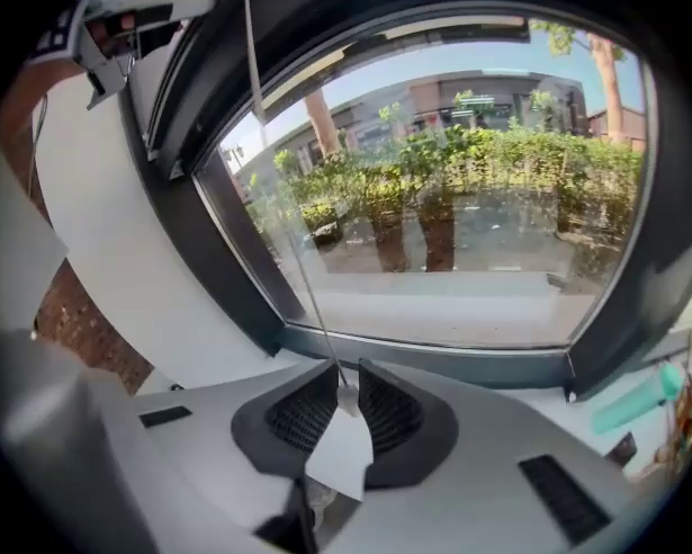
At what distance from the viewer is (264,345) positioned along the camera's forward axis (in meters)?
0.54

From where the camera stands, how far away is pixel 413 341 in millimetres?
394

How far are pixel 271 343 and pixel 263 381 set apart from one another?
572 millimetres

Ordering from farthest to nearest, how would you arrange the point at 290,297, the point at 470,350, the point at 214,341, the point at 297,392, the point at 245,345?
the point at 290,297
the point at 245,345
the point at 214,341
the point at 470,350
the point at 297,392

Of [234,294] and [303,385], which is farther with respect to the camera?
[234,294]

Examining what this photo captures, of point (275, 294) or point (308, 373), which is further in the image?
point (275, 294)

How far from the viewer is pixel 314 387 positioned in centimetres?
8.2

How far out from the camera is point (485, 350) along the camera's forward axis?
12.27 inches

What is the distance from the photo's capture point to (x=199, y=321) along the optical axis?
389 mm

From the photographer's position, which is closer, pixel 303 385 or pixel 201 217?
pixel 303 385

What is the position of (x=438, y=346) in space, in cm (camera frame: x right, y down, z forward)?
(22.3, 16.9, 36.6)

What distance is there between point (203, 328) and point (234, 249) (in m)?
0.25

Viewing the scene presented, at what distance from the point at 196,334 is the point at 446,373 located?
2.127 ft

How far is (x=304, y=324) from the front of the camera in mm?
557

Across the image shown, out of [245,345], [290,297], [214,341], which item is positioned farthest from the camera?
[290,297]

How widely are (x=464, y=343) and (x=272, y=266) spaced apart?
606 millimetres

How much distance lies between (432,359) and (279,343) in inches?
18.78

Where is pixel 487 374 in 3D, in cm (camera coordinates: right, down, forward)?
(30.7, 21.3, 27.5)

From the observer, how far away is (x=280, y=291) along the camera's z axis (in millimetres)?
586

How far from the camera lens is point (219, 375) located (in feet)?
1.41

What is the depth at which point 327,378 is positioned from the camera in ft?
0.31

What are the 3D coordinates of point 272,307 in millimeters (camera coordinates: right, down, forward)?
(-255, 108, 565)

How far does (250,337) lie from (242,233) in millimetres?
329
